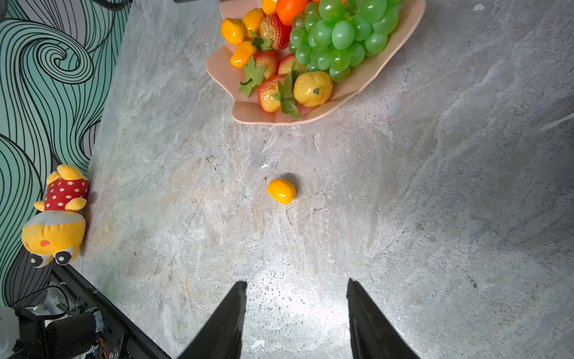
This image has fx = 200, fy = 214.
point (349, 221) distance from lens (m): 0.219
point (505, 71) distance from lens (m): 0.181
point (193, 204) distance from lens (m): 0.331
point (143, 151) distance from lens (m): 0.427
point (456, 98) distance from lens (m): 0.194
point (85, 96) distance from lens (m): 0.570
